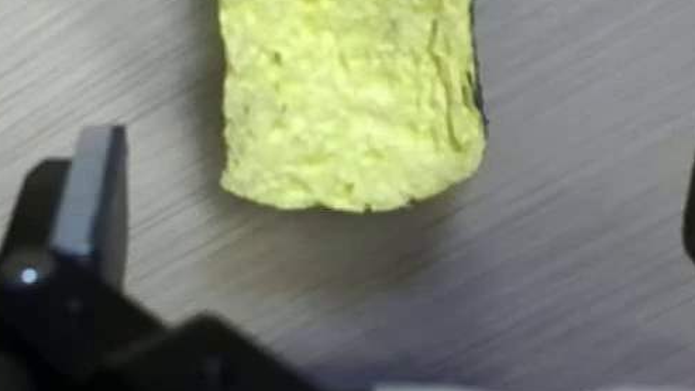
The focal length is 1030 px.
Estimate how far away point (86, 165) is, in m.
0.142
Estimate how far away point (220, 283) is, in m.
0.251
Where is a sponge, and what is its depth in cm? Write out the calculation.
Location: (353, 47)
Edges: (223, 58), (473, 36)
Apparent size = √((473 − 223)² + (58 − 36)²) = 251 px
True size ≈ 4.8 cm
Depth = focal length × true size / apparent size = 1030 × 4.8 / 251 = 19.7 cm
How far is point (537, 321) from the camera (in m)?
0.252
